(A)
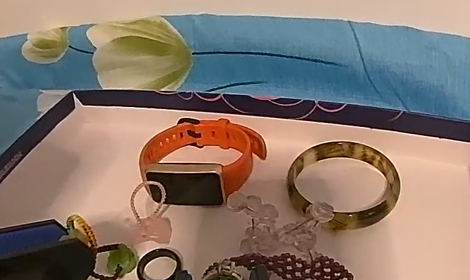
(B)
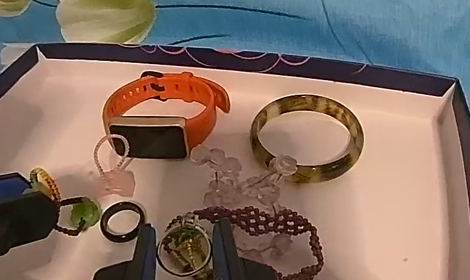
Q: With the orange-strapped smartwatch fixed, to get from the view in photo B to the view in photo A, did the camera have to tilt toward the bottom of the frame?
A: no
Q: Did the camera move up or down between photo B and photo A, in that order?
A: up
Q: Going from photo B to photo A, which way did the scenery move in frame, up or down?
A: down
